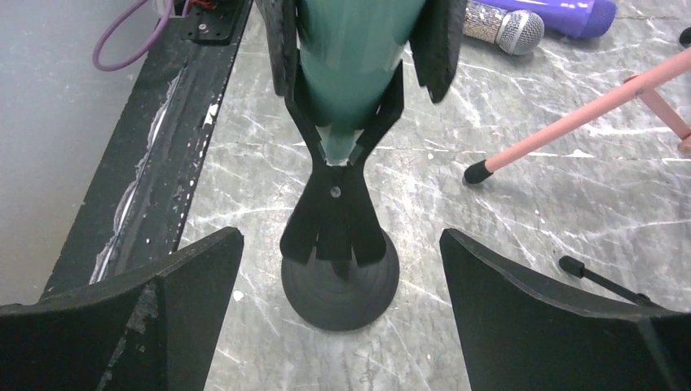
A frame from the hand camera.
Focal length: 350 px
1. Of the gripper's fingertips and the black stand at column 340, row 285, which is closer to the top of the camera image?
The gripper's fingertips are nearer the top of the camera image than the black stand at column 340, row 285.
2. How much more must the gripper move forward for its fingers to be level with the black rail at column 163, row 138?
Roughly 23.4 centimetres ahead of the tips.
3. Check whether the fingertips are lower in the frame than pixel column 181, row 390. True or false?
False.
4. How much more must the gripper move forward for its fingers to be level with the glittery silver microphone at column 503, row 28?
Roughly 34.2 centimetres ahead of the tips.
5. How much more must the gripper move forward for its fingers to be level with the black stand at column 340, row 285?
Roughly 6.3 centimetres ahead of the tips.
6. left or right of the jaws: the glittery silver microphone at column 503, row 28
My answer: right.
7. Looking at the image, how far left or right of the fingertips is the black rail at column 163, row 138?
For the black rail at column 163, row 138: 21.8 centimetres to the left.
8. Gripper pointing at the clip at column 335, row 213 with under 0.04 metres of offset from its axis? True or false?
true
